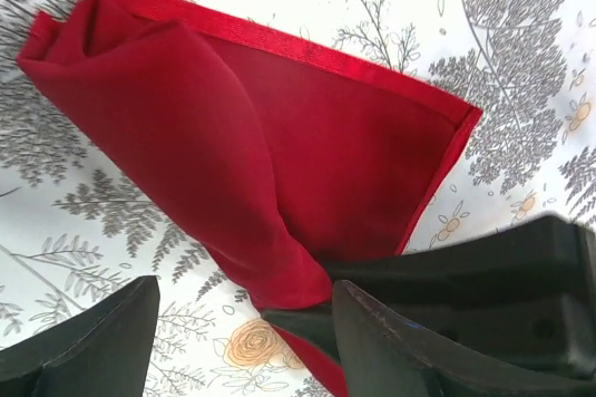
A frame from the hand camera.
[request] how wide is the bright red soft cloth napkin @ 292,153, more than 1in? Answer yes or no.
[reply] Yes
